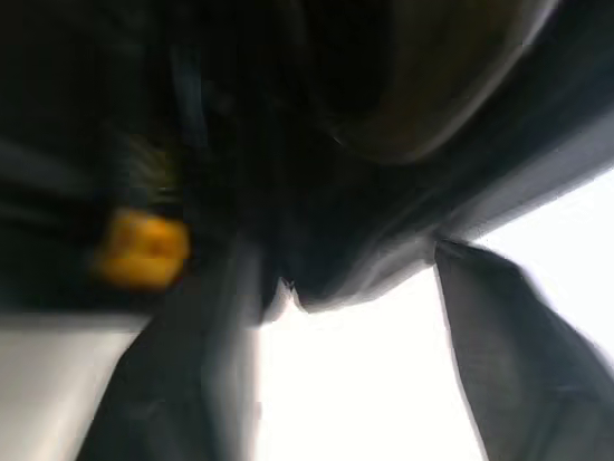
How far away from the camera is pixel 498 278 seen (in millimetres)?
75

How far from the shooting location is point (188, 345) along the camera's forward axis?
0.203 feet

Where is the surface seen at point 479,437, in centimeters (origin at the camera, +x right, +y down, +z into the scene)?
(3.1, 3.7, 7.8)

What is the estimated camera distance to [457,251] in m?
0.082

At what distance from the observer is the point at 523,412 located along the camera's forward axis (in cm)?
6.3

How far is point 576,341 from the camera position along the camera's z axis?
64 millimetres

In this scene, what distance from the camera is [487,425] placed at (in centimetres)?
7.3

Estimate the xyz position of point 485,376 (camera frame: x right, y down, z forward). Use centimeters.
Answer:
(3.0, 2.4, 7.3)

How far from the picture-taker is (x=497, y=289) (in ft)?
0.240

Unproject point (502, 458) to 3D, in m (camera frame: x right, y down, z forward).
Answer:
(0.031, 0.036, 0.069)

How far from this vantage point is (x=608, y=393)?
0.057 meters

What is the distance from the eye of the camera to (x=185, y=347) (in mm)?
62
